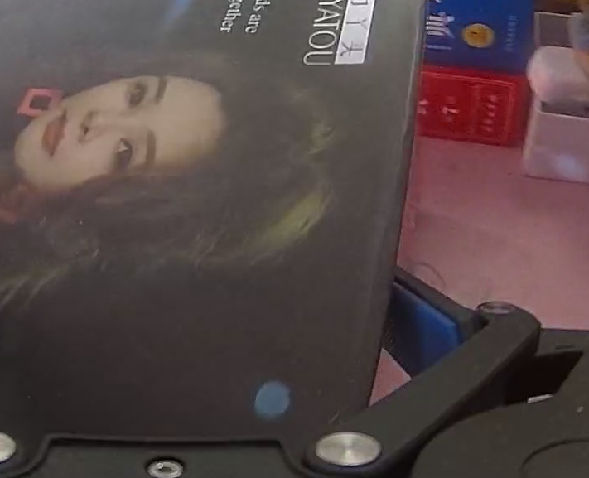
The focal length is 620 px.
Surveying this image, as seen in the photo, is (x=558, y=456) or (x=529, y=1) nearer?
(x=558, y=456)

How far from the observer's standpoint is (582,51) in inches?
12.59

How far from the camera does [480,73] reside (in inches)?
13.56

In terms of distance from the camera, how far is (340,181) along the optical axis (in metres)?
0.14

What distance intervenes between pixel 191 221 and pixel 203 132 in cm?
2.7

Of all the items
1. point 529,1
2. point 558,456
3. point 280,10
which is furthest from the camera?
point 529,1

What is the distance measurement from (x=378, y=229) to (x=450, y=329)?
0.111 ft

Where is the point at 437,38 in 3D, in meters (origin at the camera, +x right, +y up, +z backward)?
(0.084, 0.109, -0.331)

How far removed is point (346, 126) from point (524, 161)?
0.857 feet

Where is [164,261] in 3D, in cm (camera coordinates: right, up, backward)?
(-2.8, -0.5, -13.3)

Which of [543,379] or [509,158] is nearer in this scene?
[543,379]

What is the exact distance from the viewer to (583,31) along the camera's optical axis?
0.33 m

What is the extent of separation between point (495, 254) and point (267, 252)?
25.4 cm

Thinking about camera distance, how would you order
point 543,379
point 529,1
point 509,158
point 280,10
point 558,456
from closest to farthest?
point 558,456, point 543,379, point 280,10, point 529,1, point 509,158

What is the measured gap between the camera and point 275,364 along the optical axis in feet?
0.38

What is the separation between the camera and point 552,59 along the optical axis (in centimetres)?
31.7

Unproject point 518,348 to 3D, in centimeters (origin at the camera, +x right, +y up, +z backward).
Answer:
(3.2, -1.6, -8.4)

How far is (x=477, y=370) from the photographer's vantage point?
7.8 cm

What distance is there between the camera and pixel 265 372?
117 millimetres

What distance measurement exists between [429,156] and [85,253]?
29.2cm

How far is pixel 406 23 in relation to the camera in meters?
0.16

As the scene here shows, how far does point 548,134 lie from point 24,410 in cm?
31.5

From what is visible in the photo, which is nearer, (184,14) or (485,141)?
(184,14)
